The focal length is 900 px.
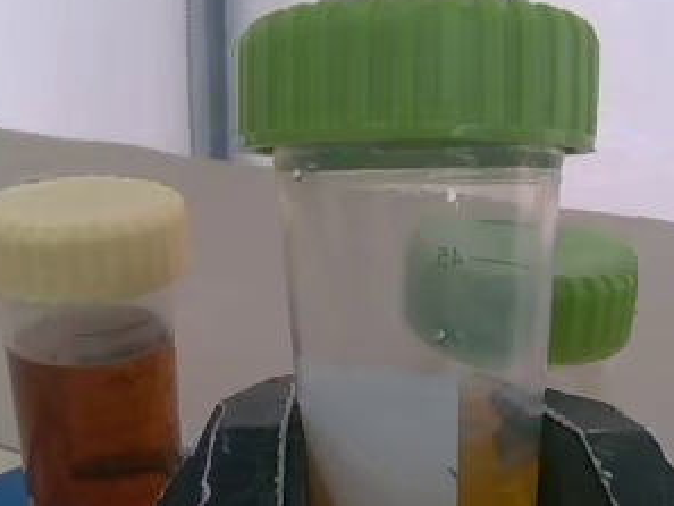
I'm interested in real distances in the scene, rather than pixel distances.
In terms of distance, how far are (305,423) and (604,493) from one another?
0.03 meters

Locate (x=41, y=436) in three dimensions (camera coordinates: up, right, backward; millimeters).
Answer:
(-29, -47, -141)

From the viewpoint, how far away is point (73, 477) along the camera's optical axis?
0.464ft

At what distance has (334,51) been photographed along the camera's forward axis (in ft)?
0.23

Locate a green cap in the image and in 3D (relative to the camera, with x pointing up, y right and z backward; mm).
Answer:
(418, 78), at (13, 6, -68)

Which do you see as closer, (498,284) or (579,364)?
(498,284)

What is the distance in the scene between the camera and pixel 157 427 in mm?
146

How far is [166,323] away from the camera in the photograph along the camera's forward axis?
145 millimetres

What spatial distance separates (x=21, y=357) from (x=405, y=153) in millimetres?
89

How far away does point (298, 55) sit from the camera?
0.236 feet

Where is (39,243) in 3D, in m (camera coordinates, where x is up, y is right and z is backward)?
(0.001, -0.044, -0.132)

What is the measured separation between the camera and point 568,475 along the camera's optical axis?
0.251 feet

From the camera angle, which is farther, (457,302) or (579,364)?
(579,364)

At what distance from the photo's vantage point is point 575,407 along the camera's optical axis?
8.3 centimetres

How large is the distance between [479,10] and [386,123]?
0.01 meters

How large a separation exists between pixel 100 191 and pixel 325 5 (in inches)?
3.34

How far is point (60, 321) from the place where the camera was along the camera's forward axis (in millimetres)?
134
